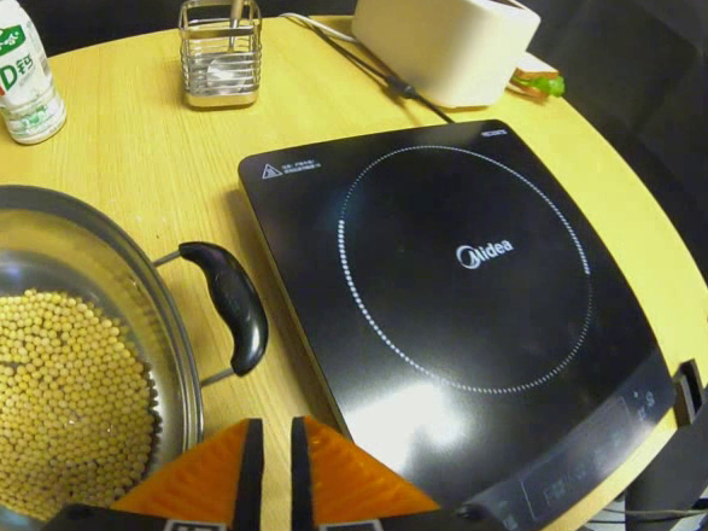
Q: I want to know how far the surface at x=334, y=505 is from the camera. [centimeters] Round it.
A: 8
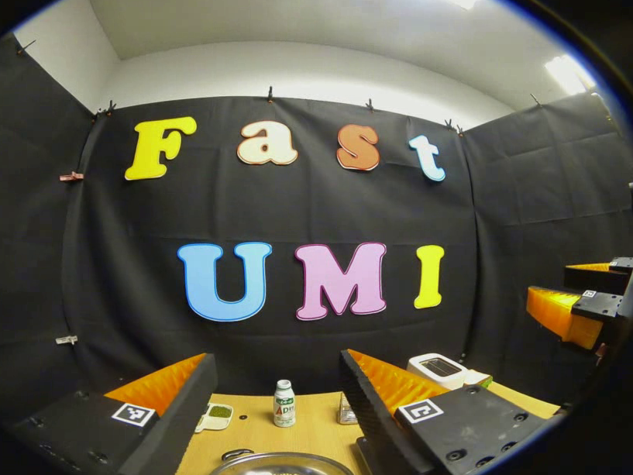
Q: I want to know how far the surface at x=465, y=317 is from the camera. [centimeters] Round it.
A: 100
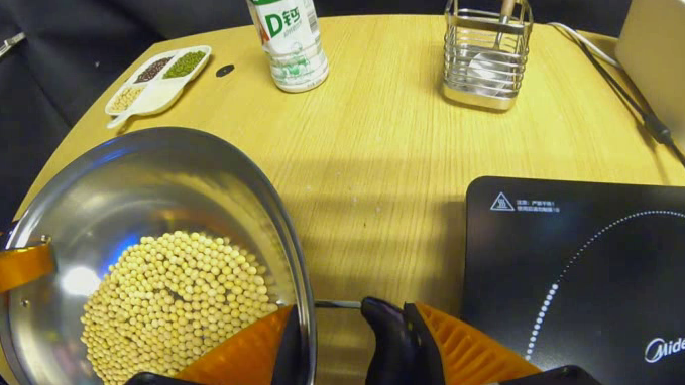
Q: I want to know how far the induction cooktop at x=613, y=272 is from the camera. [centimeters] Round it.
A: 13
